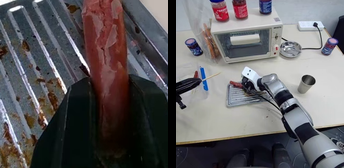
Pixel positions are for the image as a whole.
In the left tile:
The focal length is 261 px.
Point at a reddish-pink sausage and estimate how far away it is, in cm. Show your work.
Position in the image: (105, 17)
Edge pixels: (85, 44), (126, 41)
Apparent size = sqrt((126 - 85)^2 + (44 - 41)^2) = 41 px
Physical size: about 1.5 cm
Depth = focal length * physical size / apparent size = 261 * 1.5 / 41 = 9.5 cm
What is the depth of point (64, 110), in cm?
7.4
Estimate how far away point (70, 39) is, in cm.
13.0
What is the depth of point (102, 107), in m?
0.086
